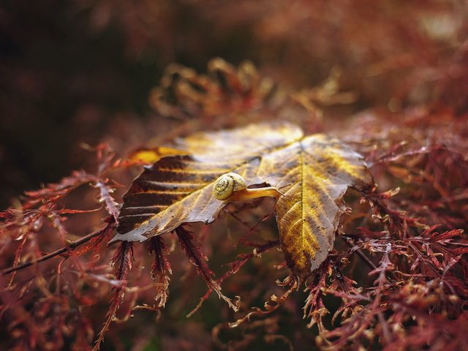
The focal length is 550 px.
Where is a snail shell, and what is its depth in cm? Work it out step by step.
Pixel: (228, 186)
Endpoints: (213, 193), (243, 178)
Apparent span = √((243 - 213)² + (193 - 178)²) = 34 px
Real span ≈ 1.4 cm
Depth = focal length × real span / apparent span = 550 × 1.4 / 34 = 22.6 cm
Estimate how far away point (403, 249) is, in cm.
22.4
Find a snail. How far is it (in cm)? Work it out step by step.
Pixel: (240, 189)
Endpoints: (213, 186), (282, 194)
Apparent span = √((282 - 213)² + (194 - 186)²) = 69 px
Real span ≈ 2.9 cm
Depth = focal length × real span / apparent span = 550 × 2.9 / 69 = 23.1 cm
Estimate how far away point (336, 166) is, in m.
0.25
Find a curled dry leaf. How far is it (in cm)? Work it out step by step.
Pixel: (257, 164)
Endpoints: (123, 197), (371, 181)
Apparent span = √((371 - 123)² + (197 - 181)²) = 249 px
Real span ≈ 11.0 cm
Depth = focal length × real span / apparent span = 550 × 11.0 / 249 = 24.3 cm
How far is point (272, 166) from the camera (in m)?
0.26
